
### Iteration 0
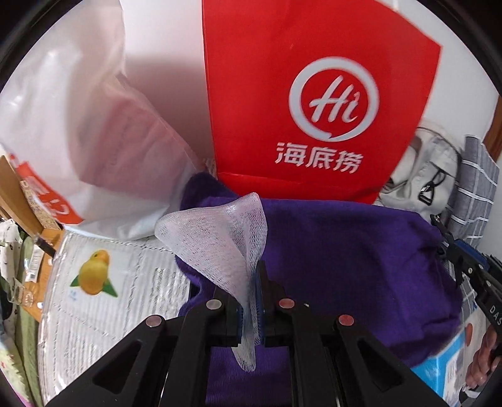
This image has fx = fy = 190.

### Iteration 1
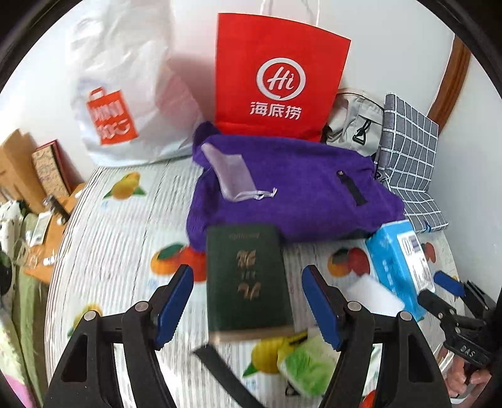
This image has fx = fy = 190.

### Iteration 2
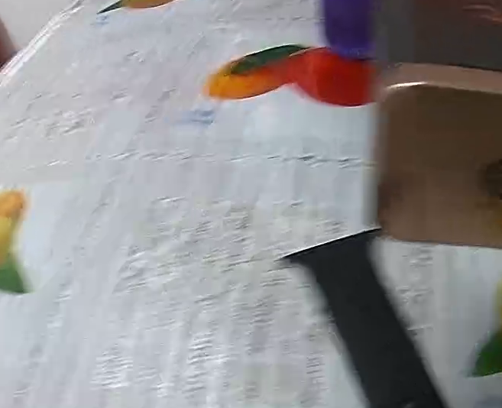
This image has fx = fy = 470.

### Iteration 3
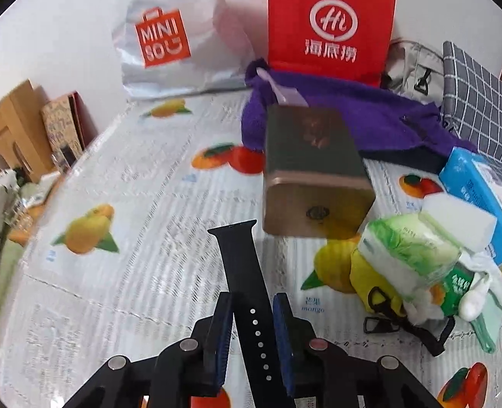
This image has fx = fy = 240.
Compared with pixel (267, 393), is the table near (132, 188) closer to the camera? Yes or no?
no

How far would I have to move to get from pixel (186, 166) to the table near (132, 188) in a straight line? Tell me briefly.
~6.4 cm

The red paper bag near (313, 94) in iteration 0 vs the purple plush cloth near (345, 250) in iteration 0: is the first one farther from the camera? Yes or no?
no

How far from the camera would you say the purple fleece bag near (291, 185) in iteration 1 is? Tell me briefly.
The camera is 33.1 cm from the purple fleece bag near (291, 185) in iteration 1.

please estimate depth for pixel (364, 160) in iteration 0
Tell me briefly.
Roughly 18.0 cm from the viewpoint.

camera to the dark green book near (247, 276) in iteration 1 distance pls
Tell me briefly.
17.5 cm.

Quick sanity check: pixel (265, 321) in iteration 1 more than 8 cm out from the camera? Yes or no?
yes

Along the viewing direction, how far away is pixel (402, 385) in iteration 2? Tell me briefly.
I'd estimate 11.6 cm.

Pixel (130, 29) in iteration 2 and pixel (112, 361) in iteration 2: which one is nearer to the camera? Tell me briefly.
Going with pixel (112, 361) in iteration 2.

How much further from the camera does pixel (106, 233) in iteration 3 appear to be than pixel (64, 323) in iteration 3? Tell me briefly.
My estimate is 6.4 cm.

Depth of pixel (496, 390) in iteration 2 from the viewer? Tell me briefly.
Estimated at 10.9 cm.

